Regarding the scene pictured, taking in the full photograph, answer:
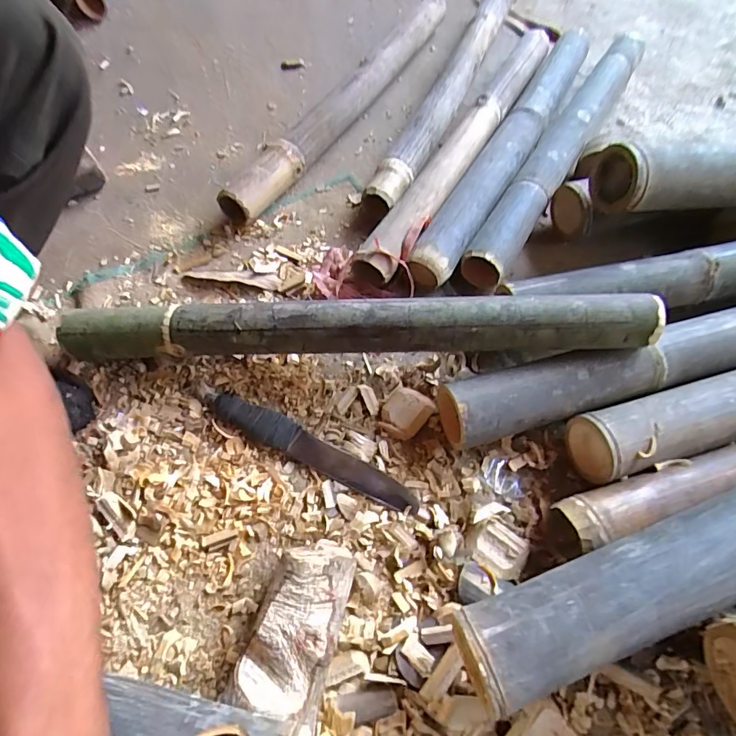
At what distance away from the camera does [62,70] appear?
343 mm

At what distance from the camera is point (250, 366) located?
54.8 cm

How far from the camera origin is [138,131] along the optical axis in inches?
29.38

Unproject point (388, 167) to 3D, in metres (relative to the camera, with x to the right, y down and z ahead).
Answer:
(0.030, -0.290, 0.643)

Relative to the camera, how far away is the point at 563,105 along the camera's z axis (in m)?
0.781

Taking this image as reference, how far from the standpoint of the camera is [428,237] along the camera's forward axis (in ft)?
1.956

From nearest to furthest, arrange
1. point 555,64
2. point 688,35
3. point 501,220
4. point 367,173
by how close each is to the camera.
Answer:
point 501,220 < point 367,173 < point 555,64 < point 688,35

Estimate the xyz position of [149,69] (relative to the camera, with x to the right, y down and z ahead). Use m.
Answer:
(-0.403, -0.550, 0.820)

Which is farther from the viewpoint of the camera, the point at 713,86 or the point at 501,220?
the point at 713,86

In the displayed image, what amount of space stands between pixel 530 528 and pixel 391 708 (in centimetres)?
21.5

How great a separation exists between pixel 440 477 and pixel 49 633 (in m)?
0.370

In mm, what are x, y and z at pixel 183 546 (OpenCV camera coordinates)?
(-191, 185, 460)

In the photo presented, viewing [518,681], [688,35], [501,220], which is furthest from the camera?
[688,35]

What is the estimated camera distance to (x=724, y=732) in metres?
0.408

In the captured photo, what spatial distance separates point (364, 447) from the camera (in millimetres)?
506

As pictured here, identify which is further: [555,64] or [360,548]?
[555,64]

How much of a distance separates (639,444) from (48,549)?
0.487 meters

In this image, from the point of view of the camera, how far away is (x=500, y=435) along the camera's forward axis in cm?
48.2

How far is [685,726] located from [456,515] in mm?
263

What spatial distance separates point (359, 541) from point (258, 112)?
0.720 meters

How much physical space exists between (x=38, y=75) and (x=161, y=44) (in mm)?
675

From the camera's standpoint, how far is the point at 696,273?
54.6cm

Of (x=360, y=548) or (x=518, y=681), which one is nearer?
(x=518, y=681)
